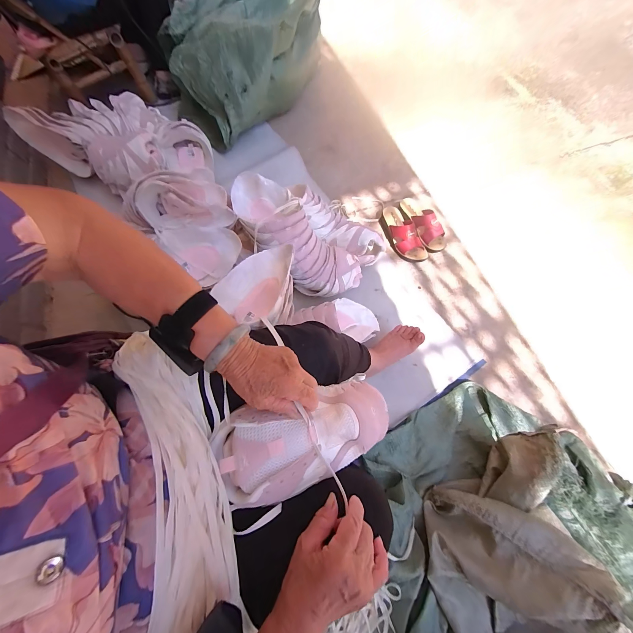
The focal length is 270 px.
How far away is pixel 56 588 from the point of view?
16.0cm

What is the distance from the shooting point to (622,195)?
1.05m

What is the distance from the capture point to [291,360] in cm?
30.3

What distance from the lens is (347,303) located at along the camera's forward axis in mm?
781

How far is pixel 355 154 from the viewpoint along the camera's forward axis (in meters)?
1.05

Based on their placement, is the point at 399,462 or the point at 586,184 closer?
the point at 399,462

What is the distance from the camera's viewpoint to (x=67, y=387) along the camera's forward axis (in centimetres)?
21.4

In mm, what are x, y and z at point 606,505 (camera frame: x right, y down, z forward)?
(686, 448, 633)

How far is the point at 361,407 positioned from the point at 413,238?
0.68 metres

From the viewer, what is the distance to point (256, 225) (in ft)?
2.16

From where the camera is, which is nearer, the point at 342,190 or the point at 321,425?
the point at 321,425

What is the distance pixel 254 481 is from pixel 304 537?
3.06 inches

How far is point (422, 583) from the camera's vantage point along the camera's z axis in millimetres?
573

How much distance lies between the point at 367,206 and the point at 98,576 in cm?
104.5

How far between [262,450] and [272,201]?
618 mm

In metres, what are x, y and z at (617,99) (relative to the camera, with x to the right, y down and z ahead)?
(1.441, -1.039, 1.282)

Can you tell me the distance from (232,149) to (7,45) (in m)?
1.02

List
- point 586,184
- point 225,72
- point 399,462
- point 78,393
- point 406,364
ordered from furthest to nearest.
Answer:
1. point 586,184
2. point 225,72
3. point 406,364
4. point 399,462
5. point 78,393

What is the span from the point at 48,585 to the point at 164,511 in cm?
11.1

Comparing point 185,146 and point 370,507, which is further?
point 185,146

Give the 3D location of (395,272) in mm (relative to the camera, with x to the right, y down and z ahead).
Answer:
(262, -145, 889)

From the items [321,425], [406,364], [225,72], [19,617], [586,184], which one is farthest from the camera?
[586,184]

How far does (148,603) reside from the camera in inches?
9.39
